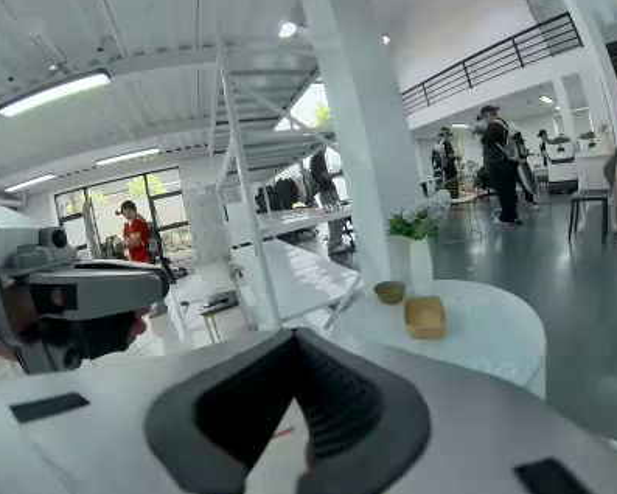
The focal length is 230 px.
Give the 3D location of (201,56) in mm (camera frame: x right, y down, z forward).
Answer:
(-1047, -1851, 1711)

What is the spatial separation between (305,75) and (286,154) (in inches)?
20.77

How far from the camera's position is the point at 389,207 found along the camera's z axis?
87.8 cm

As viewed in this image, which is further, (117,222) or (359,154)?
(117,222)

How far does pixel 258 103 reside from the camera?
142.1 centimetres

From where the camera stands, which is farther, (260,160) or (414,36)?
(414,36)

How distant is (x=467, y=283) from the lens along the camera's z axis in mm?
791

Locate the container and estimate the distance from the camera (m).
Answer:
(426, 316), 0.696 m

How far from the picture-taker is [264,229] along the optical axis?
96.3cm

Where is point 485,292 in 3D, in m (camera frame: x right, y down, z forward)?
(0.589, 0.167, 0.696)

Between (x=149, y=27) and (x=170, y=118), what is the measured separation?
202.0 cm

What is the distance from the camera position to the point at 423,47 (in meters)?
4.447

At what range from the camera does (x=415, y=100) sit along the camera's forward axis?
562.3 cm

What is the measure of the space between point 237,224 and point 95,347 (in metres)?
4.500

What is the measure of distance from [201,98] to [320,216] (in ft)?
9.726

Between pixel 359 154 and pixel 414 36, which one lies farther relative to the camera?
pixel 414 36

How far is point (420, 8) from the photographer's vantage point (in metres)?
3.441

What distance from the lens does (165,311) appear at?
2901 mm
